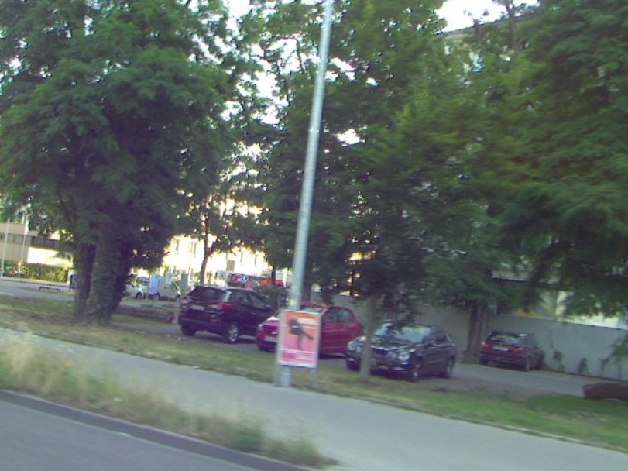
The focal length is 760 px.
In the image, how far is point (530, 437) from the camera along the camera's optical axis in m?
11.3

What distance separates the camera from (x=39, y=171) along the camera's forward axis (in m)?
20.8

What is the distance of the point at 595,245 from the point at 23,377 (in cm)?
1345

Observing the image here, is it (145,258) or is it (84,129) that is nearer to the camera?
(84,129)

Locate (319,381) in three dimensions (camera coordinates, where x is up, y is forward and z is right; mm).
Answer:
(-2812, 15337, 74)

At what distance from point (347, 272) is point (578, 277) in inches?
269

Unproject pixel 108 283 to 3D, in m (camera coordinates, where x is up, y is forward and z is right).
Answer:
(-1.31, 21.15, -5.85)

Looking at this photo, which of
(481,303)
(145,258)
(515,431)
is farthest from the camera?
(481,303)

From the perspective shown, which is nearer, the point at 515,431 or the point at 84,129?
the point at 515,431

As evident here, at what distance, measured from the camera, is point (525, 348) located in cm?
3061

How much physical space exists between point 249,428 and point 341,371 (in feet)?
34.9

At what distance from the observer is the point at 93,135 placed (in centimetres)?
1984

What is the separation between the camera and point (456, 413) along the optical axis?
39.7 ft

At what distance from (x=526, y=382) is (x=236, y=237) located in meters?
30.6

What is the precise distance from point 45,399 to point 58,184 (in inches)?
491

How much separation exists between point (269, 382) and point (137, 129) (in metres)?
11.0

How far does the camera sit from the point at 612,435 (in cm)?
1354

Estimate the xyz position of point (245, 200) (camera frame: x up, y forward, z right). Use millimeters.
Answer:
(2605, 58585, -5352)

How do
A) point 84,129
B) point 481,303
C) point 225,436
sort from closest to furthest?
point 225,436, point 84,129, point 481,303

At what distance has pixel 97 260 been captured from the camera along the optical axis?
2113 centimetres

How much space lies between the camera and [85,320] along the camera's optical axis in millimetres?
21267

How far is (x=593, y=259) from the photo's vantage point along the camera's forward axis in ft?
60.4
